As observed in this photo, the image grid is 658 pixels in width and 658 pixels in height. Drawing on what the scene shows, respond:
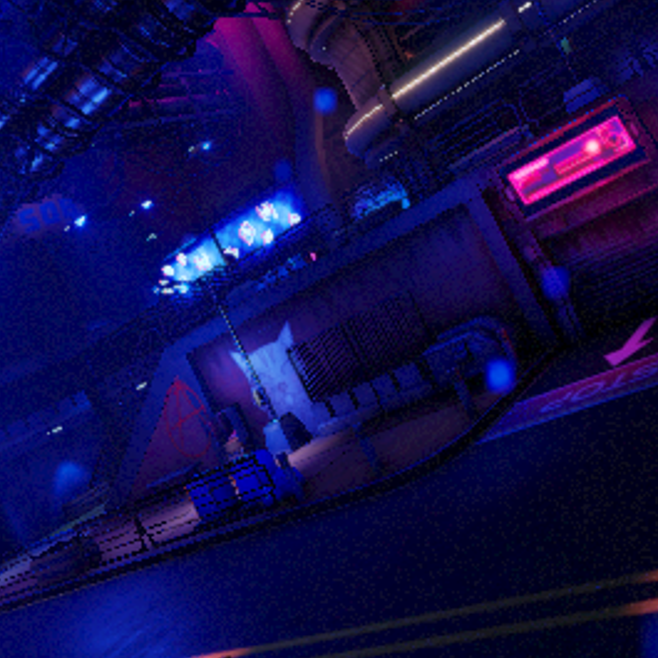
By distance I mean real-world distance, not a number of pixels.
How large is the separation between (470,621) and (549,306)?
12.1 m

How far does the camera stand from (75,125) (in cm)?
2052

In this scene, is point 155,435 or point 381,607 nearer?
point 381,607

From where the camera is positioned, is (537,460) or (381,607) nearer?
(381,607)

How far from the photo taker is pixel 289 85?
39.6 metres

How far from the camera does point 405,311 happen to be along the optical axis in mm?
21266

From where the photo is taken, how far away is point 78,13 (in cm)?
1682

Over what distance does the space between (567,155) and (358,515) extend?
897 centimetres

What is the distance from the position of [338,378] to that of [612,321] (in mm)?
8418

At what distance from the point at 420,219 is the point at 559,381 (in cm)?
603

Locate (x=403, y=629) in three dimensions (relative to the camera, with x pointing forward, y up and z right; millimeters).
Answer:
(9299, -3241, 877)

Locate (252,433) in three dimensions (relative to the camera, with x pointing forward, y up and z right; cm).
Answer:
(2665, -316, -234)

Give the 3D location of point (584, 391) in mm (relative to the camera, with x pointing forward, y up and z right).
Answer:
(14577, -1078, 4762)

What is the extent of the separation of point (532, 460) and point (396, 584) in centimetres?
311

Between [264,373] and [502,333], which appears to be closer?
[502,333]

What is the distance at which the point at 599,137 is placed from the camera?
54.6 ft

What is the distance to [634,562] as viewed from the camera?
25.7 feet

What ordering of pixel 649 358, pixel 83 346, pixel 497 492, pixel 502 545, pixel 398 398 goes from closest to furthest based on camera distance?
pixel 502 545 < pixel 497 492 < pixel 649 358 < pixel 398 398 < pixel 83 346

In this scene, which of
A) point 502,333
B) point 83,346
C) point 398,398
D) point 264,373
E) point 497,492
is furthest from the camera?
point 83,346

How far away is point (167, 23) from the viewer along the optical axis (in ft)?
57.0

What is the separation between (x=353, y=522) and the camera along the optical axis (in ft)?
47.6

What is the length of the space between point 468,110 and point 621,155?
9.39 meters

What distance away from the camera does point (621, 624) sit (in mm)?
6975
